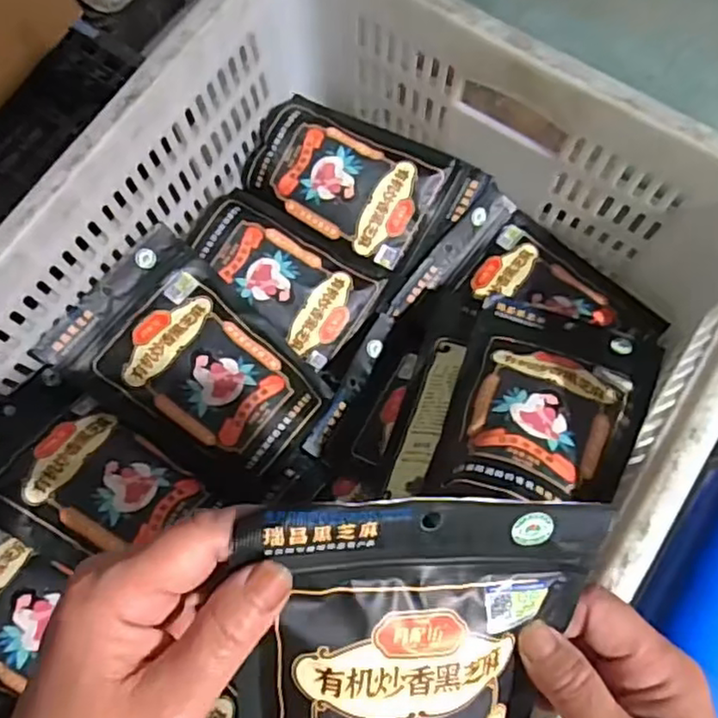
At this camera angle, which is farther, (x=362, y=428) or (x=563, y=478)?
(x=362, y=428)

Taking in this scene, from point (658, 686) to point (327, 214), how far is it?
442 millimetres

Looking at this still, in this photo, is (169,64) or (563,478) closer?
(563,478)

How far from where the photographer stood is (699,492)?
36.0cm

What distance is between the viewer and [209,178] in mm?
565

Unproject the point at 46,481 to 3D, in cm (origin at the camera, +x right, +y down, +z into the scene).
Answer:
(-22.0, 8.6, 46.5)

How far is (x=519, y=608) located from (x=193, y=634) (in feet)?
0.40

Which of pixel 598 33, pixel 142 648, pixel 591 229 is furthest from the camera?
pixel 598 33

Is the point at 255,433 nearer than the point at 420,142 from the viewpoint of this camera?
Yes

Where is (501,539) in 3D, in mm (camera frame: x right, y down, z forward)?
(52, 66, 241)

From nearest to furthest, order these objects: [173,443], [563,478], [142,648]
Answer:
[142,648], [563,478], [173,443]

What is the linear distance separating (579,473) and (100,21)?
1.33 meters

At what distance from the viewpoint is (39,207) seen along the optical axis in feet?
1.36

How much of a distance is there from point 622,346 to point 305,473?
262 mm

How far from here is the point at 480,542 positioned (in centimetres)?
24.0

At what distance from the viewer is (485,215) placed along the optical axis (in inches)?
22.83

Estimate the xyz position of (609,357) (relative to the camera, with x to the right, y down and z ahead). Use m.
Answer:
(0.185, -0.001, 0.488)

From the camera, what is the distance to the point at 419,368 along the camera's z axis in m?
0.52

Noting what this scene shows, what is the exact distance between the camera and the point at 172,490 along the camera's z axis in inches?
18.65

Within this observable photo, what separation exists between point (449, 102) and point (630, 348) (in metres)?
0.24

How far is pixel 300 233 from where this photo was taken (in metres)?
0.59

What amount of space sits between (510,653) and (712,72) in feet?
5.11

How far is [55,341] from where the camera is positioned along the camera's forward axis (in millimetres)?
489
